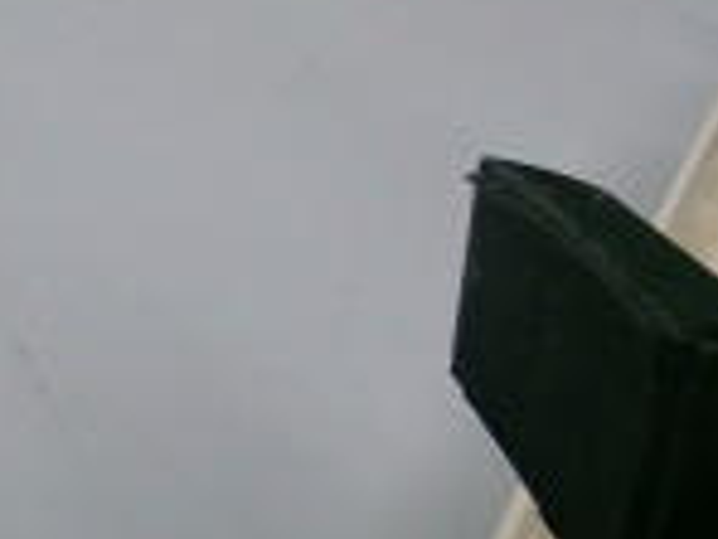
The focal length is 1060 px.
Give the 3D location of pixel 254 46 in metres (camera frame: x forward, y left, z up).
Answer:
(0.390, 0.039, 0.083)

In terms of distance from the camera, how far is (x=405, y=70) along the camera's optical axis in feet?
1.26

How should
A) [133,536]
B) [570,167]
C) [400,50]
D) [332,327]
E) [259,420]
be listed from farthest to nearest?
[400,50] → [570,167] → [332,327] → [259,420] → [133,536]

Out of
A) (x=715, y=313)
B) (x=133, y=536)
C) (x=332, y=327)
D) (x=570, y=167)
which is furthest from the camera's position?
(x=570, y=167)

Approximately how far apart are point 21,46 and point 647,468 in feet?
1.15

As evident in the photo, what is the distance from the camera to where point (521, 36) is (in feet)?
1.31

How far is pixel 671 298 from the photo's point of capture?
0.270 ft

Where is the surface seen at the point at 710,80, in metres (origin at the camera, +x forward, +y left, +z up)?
(0.392, -0.116, 0.065)

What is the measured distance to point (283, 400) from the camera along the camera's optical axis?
293 mm

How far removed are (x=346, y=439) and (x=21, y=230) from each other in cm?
12.3

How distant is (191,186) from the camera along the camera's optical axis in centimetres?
34.1

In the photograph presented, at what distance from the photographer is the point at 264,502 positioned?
27.4 centimetres

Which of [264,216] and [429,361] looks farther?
[264,216]

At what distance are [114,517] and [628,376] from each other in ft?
0.69

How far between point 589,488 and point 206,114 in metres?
0.29

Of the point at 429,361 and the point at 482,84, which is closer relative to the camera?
the point at 429,361

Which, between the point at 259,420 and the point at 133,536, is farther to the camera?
the point at 259,420

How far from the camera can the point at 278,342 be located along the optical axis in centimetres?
30.5

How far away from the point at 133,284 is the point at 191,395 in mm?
43

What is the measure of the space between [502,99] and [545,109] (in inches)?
0.57

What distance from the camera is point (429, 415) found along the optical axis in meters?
0.29

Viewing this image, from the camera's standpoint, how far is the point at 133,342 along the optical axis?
0.990ft

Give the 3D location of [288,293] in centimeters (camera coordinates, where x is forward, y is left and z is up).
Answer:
(31.7, 2.2, -0.7)
